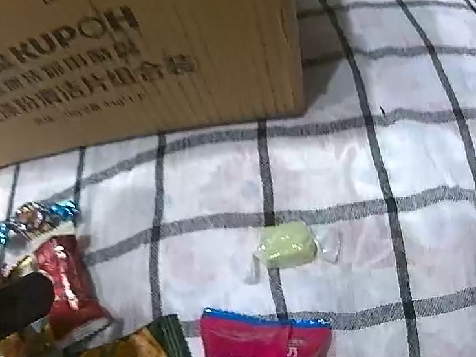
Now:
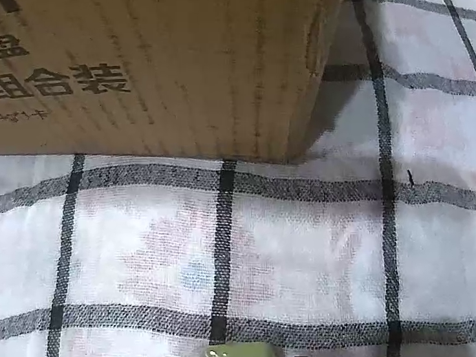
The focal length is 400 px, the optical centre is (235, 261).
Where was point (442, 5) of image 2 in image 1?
[393, 2]
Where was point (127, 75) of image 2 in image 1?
[195, 61]
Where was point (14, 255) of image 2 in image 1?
[121, 201]
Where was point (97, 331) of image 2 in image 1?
[186, 236]
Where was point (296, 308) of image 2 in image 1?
[319, 198]
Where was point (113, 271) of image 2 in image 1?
[194, 197]
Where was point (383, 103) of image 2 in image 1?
[356, 71]
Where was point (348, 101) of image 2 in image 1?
[334, 74]
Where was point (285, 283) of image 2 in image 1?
[310, 184]
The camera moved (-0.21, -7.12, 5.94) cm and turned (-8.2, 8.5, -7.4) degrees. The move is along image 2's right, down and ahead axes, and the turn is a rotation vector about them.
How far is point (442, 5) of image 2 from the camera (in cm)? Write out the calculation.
In image 1: (393, 2)
Lens distortion: too large to triangulate
Depth ~ 15.6 cm
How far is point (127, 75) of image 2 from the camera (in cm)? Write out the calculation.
In image 1: (195, 61)
Lens distortion: too large to triangulate
Depth ~ 8.7 cm
